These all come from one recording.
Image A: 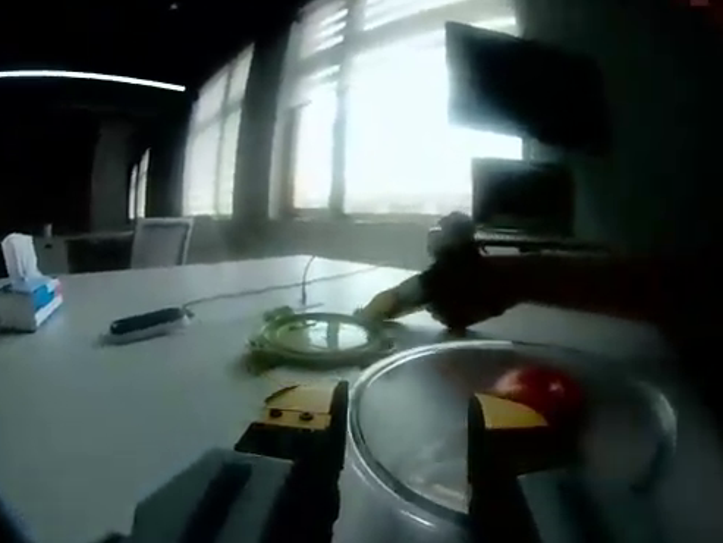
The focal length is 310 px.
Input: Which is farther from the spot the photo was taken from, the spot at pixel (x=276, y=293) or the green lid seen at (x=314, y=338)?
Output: The spot at pixel (x=276, y=293)
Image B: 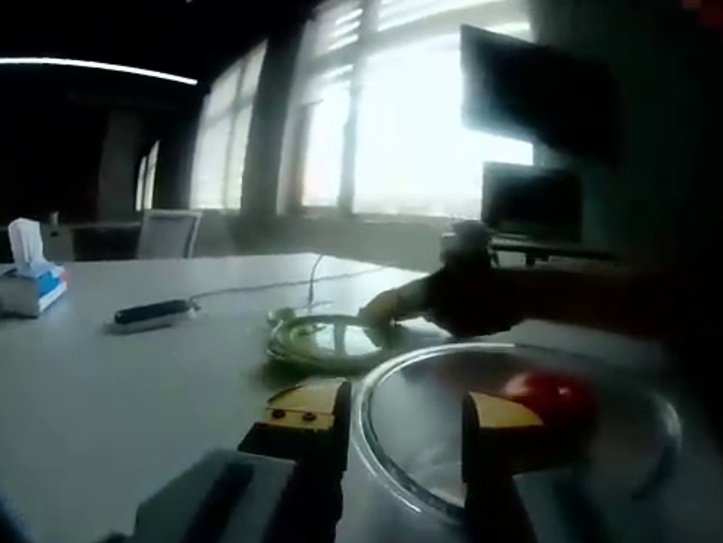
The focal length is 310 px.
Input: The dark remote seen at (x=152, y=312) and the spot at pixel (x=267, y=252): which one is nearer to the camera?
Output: The dark remote seen at (x=152, y=312)
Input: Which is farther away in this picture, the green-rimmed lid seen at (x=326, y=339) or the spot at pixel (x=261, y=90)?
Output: The spot at pixel (x=261, y=90)
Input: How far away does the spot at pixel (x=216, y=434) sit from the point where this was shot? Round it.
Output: 0.18 meters
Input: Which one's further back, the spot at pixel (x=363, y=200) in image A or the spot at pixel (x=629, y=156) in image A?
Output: The spot at pixel (x=363, y=200) in image A
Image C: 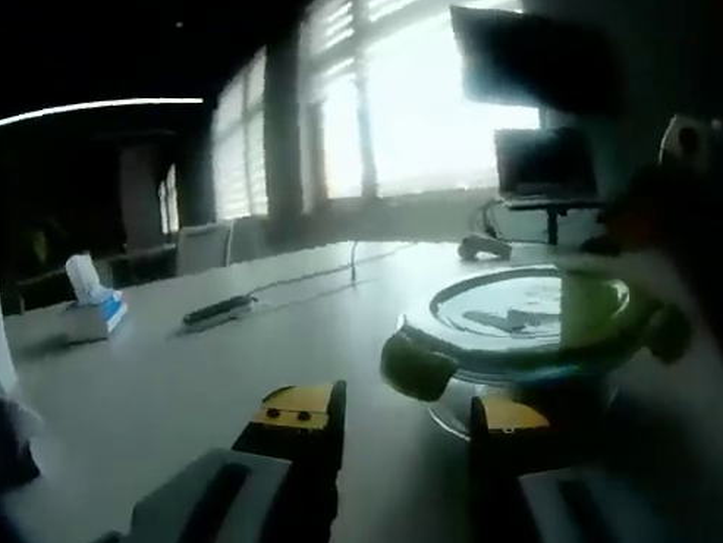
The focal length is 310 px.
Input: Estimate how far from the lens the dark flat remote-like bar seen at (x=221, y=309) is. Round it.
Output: 0.44 meters
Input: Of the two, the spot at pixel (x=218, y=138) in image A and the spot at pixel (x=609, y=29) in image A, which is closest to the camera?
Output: The spot at pixel (x=609, y=29) in image A
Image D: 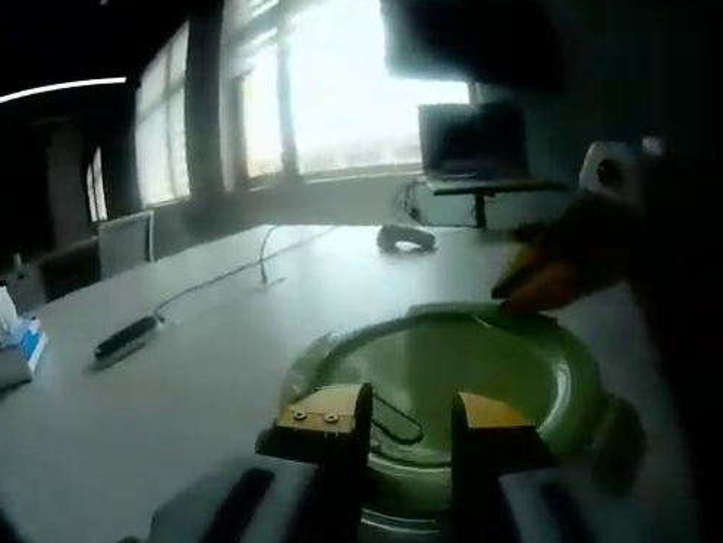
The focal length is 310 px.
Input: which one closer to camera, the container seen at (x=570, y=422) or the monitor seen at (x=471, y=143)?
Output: The container
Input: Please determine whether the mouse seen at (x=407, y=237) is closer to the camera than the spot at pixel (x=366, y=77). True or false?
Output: True
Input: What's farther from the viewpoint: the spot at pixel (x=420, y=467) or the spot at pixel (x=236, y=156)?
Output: The spot at pixel (x=236, y=156)
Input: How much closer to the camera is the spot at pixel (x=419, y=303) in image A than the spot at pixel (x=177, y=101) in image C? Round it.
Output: 2.76 meters
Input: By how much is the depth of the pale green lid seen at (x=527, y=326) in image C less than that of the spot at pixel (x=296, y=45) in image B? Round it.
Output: 1.96 meters
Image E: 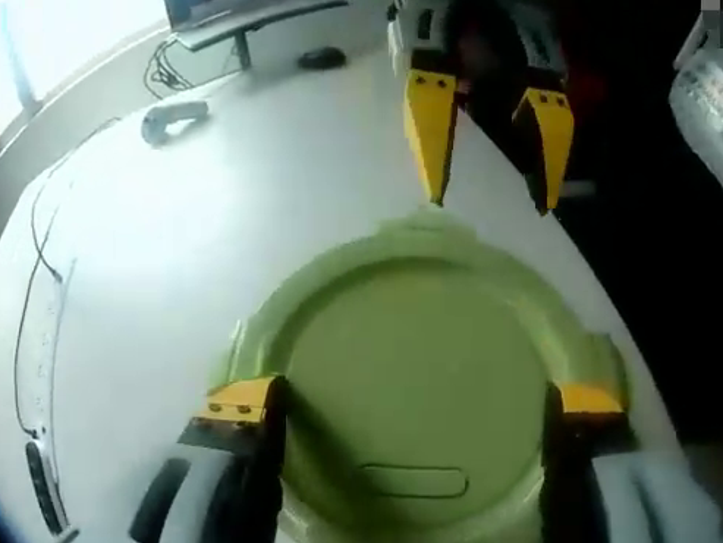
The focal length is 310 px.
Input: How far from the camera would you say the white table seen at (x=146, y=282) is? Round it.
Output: 0.25 meters
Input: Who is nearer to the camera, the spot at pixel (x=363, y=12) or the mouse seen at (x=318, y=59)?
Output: The mouse seen at (x=318, y=59)
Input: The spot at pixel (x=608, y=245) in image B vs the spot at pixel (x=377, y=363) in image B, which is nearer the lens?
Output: The spot at pixel (x=377, y=363) in image B
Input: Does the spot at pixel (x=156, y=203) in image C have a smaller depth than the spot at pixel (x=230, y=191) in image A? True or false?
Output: False
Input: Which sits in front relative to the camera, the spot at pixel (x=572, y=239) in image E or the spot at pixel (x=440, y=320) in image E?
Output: The spot at pixel (x=440, y=320) in image E
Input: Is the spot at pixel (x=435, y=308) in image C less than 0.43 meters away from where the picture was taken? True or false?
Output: True
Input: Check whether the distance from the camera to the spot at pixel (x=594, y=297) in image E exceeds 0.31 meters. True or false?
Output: False
